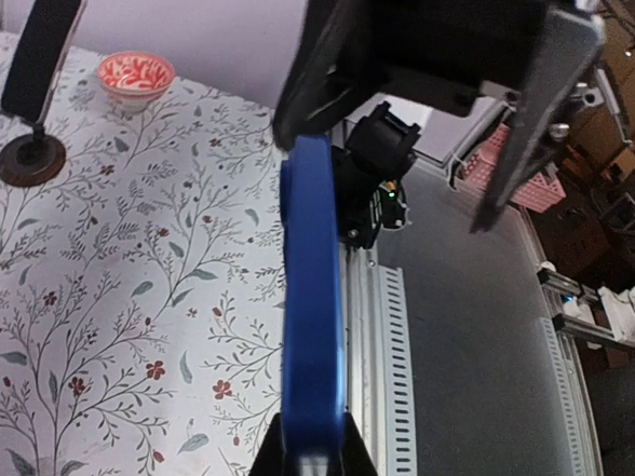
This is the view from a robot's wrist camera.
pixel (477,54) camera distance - 0.13 m
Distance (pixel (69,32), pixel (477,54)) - 0.37 m
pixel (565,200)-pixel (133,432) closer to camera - Pixel (133,432)
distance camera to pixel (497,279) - 0.60 m
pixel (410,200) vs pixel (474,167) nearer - Pixel (410,200)
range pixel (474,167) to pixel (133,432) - 0.75 m
